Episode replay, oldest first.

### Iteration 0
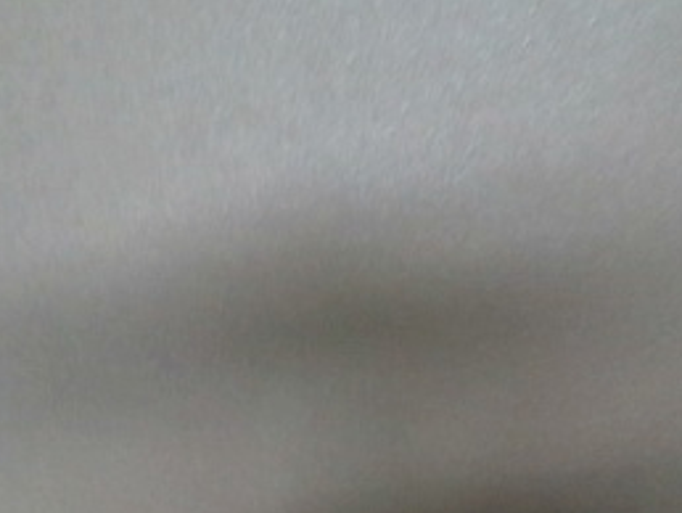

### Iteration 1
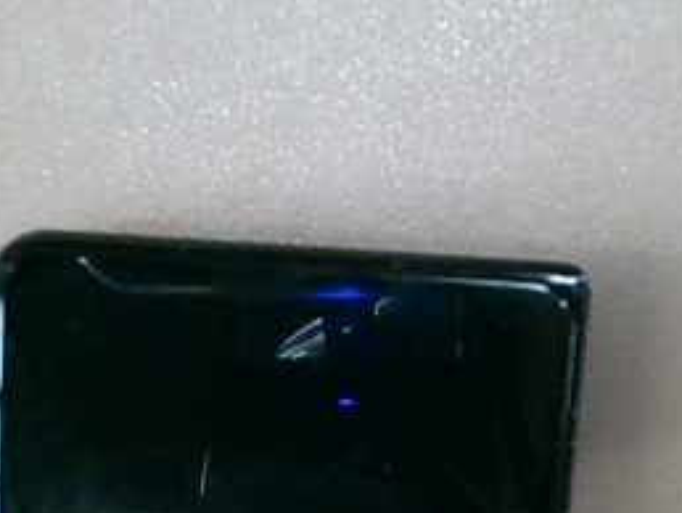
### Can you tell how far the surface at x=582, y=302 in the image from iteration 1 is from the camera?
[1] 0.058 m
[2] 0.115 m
2

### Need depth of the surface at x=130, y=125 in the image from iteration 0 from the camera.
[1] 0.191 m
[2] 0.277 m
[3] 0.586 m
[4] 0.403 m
1


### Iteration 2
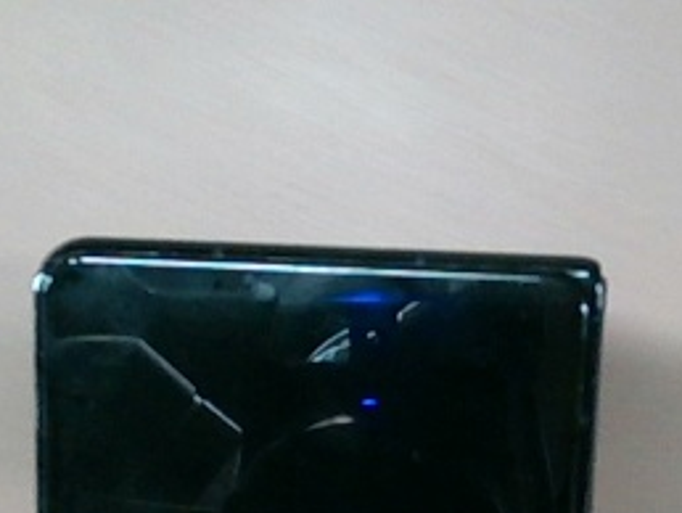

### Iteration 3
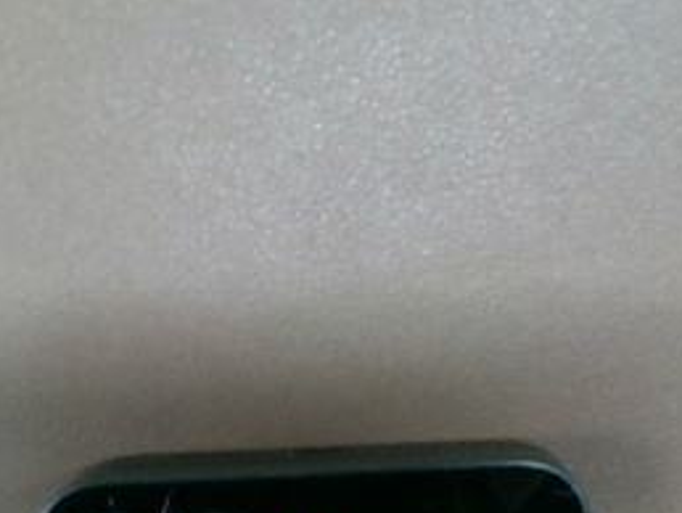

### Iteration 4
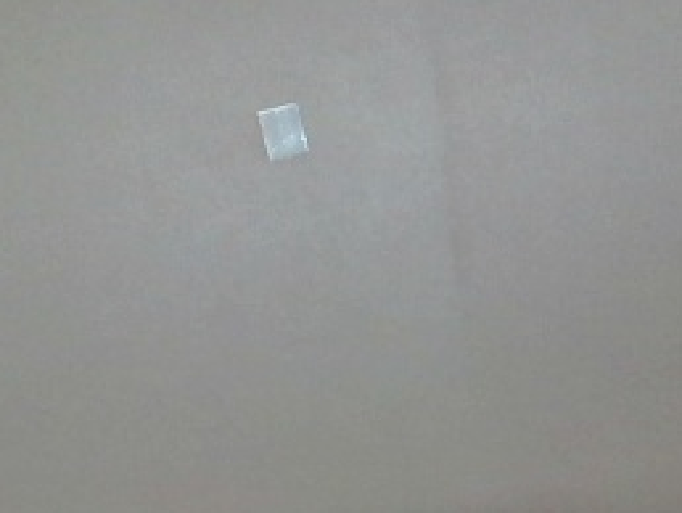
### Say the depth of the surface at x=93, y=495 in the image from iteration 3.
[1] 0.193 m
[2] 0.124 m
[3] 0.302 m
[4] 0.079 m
2

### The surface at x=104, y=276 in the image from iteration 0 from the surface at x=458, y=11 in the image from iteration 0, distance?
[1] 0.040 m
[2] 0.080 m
2

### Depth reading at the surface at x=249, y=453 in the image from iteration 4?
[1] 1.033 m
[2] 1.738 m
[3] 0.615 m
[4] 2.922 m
3

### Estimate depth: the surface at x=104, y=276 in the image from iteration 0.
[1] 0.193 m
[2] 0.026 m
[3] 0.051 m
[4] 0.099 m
1

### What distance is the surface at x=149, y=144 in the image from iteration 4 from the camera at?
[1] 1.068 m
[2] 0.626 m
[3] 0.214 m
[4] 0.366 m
2

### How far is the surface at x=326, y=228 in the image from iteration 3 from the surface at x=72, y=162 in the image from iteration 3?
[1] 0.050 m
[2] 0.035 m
2

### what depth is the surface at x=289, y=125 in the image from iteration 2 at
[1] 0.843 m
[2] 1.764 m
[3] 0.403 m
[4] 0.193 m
4

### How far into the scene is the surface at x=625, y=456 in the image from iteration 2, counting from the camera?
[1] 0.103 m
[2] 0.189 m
2

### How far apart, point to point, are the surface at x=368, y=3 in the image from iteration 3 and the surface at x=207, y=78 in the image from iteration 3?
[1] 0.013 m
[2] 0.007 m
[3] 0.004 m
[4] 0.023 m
4

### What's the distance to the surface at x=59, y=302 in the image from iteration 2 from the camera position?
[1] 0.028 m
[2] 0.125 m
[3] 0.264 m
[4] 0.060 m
2

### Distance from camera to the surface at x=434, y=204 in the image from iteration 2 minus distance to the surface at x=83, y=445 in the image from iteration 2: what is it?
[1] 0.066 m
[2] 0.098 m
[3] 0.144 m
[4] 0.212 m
1

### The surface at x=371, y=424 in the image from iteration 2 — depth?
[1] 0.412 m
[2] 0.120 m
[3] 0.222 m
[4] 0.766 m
2

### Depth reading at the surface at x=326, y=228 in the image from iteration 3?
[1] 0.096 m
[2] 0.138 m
2

